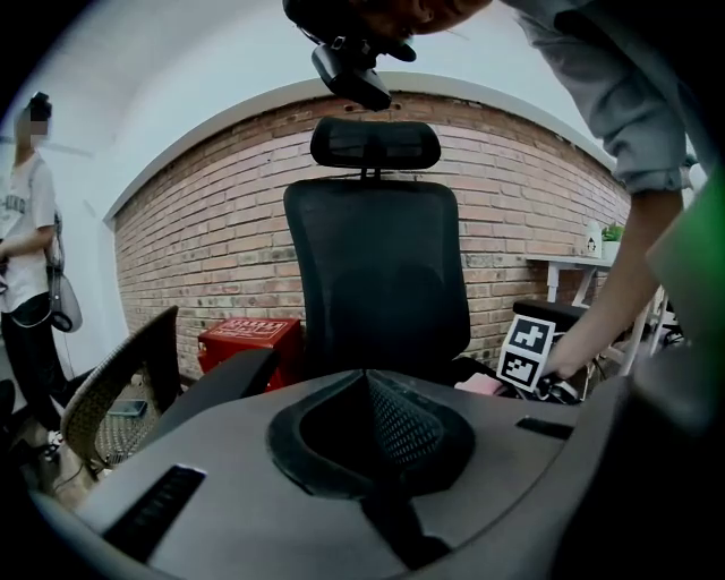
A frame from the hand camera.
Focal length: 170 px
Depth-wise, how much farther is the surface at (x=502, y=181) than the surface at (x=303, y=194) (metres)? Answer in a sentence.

The extra depth of the surface at (x=502, y=181) over the surface at (x=303, y=194) is 0.085m.

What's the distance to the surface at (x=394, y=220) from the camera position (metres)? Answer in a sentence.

In this image, the depth of the surface at (x=394, y=220) is roughly 0.452m.

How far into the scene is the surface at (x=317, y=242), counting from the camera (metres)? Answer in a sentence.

The distance between the camera and the surface at (x=317, y=242) comes out to 0.415m.

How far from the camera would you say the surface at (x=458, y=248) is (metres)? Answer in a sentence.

The range from the camera to the surface at (x=458, y=248) is 0.462m.

